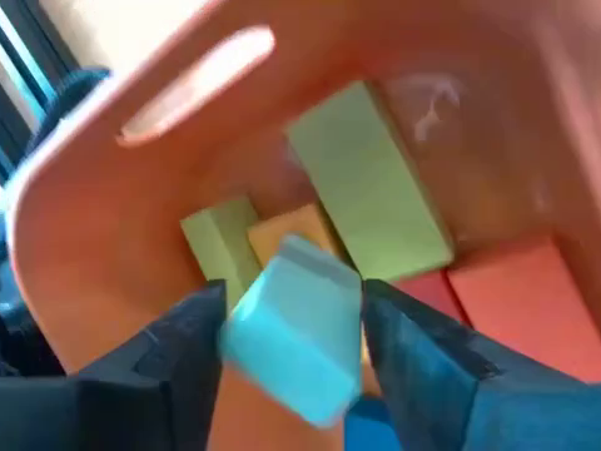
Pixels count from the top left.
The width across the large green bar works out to 3 cm.
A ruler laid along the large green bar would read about 6 cm.
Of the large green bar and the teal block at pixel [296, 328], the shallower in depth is the teal block.
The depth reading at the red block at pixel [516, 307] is 12 cm.
